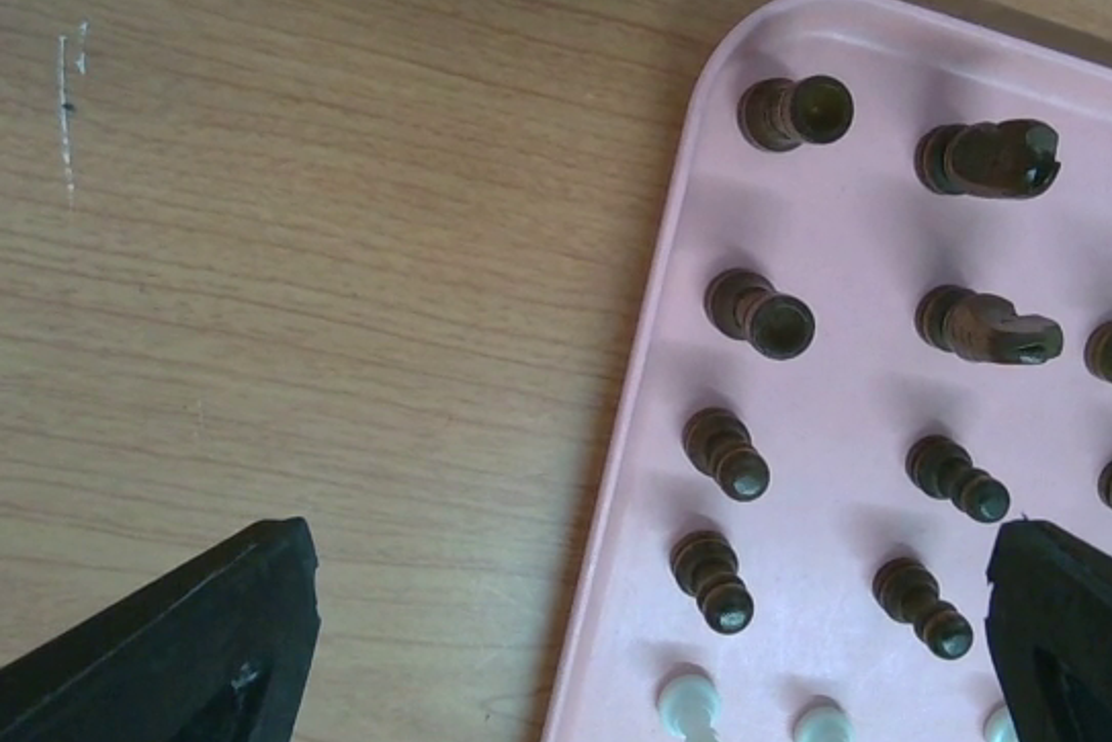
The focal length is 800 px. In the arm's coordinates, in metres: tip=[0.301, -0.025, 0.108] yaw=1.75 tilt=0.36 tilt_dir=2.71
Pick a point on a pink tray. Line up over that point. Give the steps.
Pink tray: pixel (840, 224)
Where the gripper would land: (567, 370)
Offset right in the image ≈ 0.067 m
Offset up in the image ≈ 0.034 m
Image right, in the arm's axes = (cos(yaw), sin(yaw)) = (cos(1.75), sin(1.75)) = (-0.178, 0.984)
Image up, in the arm's axes = (-sin(yaw), cos(yaw)) = (-0.984, -0.178)
Move = offset right * image right + offset up * image up = 0.067 * (-0.178, 0.984) + 0.034 * (-0.984, -0.178) = (-0.045, 0.060) m
Goal = tip + move = (0.301, -0.025) + (-0.045, 0.060) = (0.256, 0.035) m
Distance to move = sqrt((-0.045)^2 + 0.060^2) = 0.075 m
Lined up before the move (within 0.02 m)? 0.075 >= 0.02, so no
